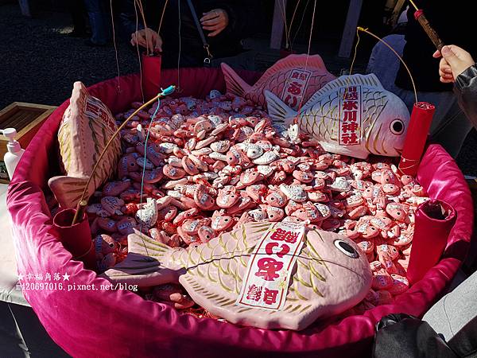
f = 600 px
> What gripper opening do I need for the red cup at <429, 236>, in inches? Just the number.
2.7
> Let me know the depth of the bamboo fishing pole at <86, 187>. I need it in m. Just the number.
1.126
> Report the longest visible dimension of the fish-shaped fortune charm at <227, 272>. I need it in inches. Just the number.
19.8
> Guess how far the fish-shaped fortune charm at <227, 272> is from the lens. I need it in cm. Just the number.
116.3
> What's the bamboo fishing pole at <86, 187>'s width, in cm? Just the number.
0.7
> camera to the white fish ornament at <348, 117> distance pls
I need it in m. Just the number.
1.637
